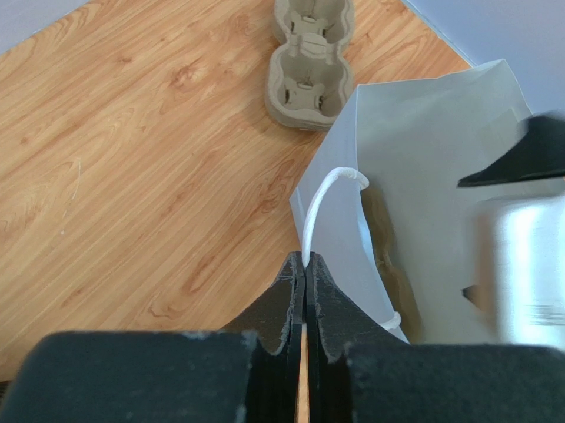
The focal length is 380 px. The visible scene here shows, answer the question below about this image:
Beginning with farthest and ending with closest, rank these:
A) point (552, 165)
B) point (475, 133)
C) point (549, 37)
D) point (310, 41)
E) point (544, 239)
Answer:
point (549, 37)
point (310, 41)
point (475, 133)
point (552, 165)
point (544, 239)

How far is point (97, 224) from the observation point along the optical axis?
1.423ft

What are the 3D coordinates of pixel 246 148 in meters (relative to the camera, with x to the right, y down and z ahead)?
(-0.045, -0.080, 0.492)

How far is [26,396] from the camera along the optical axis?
3.1cm

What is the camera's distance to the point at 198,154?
18.79 inches

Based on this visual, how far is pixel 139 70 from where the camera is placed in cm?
49.0

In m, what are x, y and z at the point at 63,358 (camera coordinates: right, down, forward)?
(-0.018, 0.012, 0.033)

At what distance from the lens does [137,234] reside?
44.0 cm

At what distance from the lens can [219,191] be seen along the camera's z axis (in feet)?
1.54

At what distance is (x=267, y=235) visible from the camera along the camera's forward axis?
469 mm

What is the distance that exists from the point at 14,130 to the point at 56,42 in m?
0.12

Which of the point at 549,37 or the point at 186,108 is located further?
the point at 549,37

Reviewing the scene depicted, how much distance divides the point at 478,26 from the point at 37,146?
0.67 meters

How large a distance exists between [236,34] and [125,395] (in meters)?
0.57

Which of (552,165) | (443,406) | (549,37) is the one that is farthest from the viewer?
(549,37)

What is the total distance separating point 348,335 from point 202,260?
1.273 feet

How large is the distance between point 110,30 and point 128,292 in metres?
0.33

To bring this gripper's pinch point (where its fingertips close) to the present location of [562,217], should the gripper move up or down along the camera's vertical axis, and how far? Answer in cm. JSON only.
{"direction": "up", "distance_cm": 1.9}

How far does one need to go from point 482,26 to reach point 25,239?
0.72m

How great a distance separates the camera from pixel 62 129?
1.484 feet

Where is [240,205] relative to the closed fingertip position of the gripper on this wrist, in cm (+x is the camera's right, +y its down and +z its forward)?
(-6.0, -2.7, 32.2)

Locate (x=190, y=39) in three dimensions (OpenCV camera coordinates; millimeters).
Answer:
(-121, -229, 516)

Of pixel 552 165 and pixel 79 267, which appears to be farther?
pixel 79 267

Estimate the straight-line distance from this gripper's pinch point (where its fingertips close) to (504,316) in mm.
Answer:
71

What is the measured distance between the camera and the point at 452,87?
27.3 cm

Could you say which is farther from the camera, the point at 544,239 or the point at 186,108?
the point at 186,108

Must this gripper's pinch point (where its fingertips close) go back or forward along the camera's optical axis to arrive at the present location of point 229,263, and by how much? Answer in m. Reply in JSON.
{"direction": "forward", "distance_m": 0.302}
